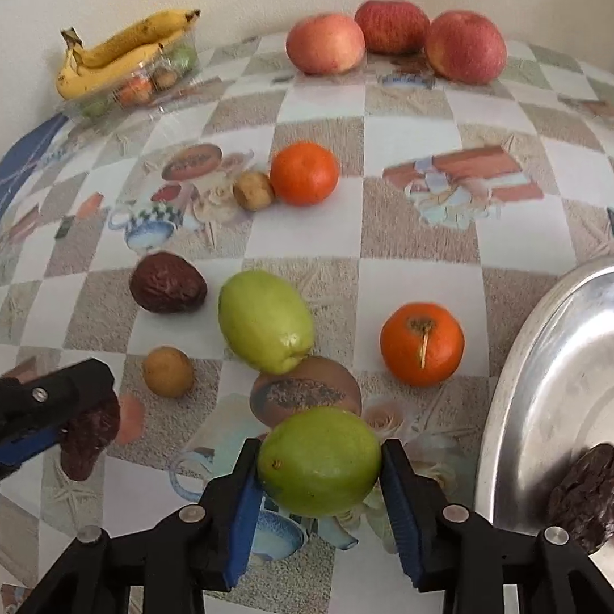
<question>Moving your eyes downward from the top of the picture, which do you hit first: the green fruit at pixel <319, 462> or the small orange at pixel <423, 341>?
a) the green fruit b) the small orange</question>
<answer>b</answer>
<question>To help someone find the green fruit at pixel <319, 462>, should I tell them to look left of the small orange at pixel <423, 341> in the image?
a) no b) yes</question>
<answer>b</answer>
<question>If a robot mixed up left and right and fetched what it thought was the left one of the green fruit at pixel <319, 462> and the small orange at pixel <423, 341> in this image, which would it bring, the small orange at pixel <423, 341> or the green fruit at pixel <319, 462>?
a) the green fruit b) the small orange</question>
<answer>b</answer>
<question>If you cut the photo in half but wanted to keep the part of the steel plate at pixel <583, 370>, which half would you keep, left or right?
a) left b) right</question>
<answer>b</answer>
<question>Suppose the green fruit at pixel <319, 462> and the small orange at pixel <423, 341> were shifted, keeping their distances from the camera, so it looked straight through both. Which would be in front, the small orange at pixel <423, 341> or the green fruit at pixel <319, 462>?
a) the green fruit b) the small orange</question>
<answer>a</answer>
